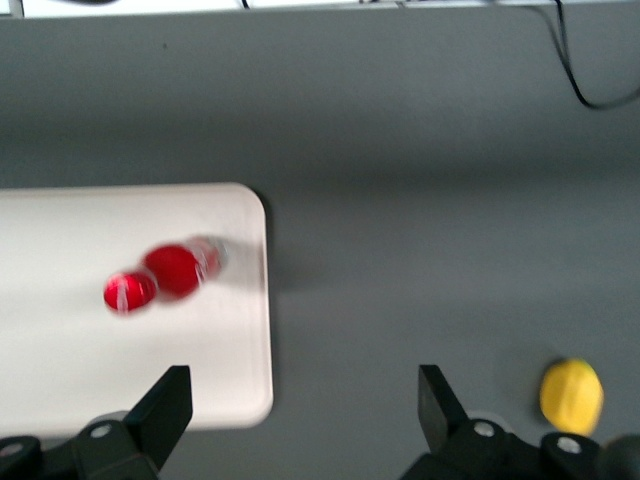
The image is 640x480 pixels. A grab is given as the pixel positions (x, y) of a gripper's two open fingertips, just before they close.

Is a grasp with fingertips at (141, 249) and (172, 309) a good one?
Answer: Yes

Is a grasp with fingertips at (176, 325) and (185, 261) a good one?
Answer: No

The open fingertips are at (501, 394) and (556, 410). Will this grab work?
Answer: No

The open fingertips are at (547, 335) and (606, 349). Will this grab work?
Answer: No

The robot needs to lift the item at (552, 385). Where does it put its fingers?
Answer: [[541, 421], [586, 358]]

